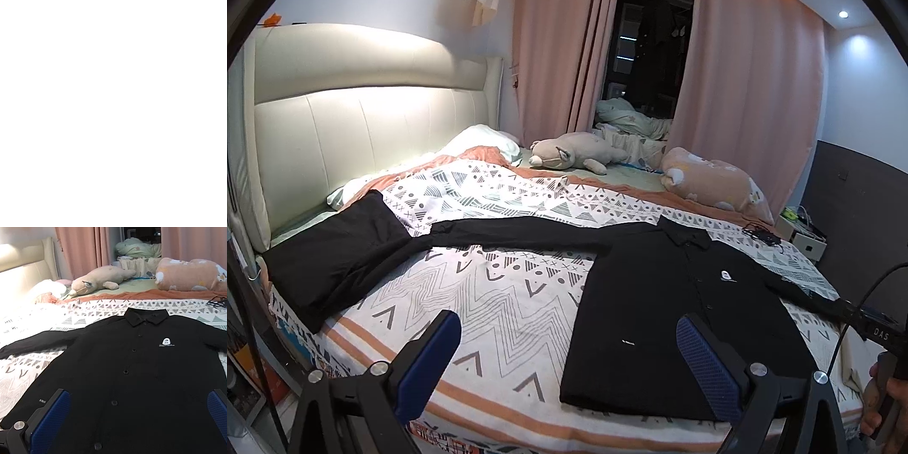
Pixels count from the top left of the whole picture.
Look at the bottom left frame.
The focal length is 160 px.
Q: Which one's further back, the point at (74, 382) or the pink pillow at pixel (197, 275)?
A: The pink pillow at pixel (197, 275)
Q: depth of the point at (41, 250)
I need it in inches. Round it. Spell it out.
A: Fifty-five inches
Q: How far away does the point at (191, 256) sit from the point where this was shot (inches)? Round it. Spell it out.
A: Forty-eight inches
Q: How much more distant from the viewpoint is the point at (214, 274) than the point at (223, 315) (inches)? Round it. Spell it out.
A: Twelve inches
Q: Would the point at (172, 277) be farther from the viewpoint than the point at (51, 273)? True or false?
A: False
